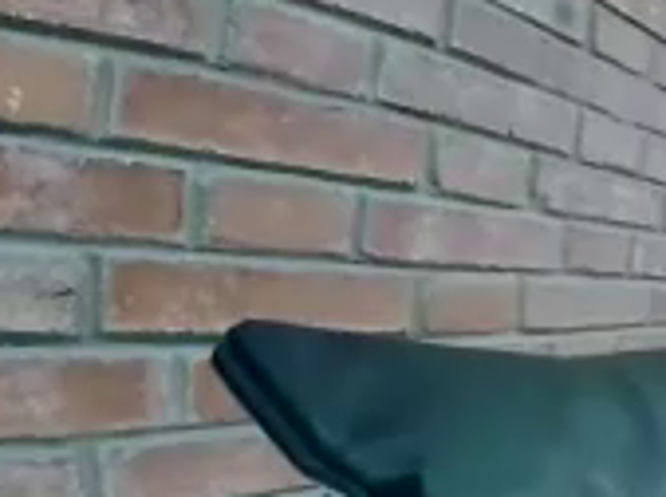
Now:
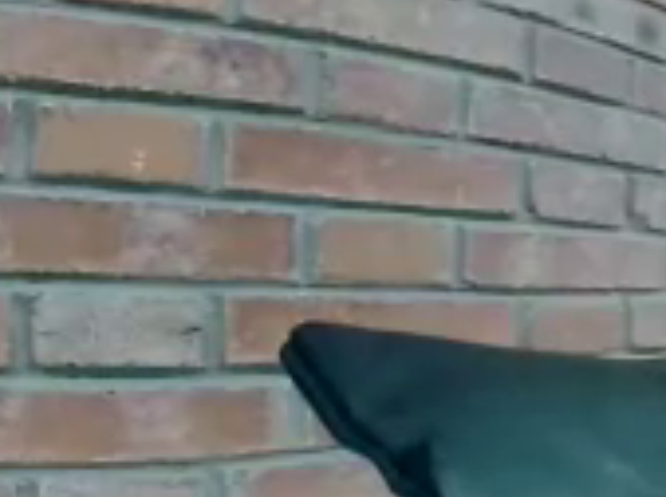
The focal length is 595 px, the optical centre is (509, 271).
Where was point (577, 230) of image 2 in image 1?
[479, 207]
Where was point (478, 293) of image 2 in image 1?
[375, 266]
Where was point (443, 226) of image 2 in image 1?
[343, 194]
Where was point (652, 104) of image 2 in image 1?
[561, 85]
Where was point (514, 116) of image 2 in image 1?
[425, 83]
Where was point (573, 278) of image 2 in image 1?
[471, 255]
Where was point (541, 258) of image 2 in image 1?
[441, 233]
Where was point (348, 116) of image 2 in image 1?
[251, 67]
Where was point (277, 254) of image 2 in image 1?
[163, 213]
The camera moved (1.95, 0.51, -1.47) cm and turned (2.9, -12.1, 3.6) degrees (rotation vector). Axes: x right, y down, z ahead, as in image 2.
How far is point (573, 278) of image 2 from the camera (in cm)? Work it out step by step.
Match in image 1: (471, 255)
Lens distortion: small
Corrected for the turn = (471, 255) rotated by (-2.9, 12.1, -3.6) degrees = (597, 284)
Parallax in x = 597 - 573 = 24 px
Pixels from centre = 597 - 509 = 88 px
Depth = (focal length * move right - pixels from centre * move ahead) / parallax = (595 * 1.95 - 88 * (-1.47)) / 24 = (1160.25 - (-129.36)) / 24 = 1289.61 / 24 = 53.7 cm
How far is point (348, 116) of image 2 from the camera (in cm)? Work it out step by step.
Match in image 1: (251, 67)
Lens distortion: too large to triangulate
Depth by eye ~ 41.5 cm
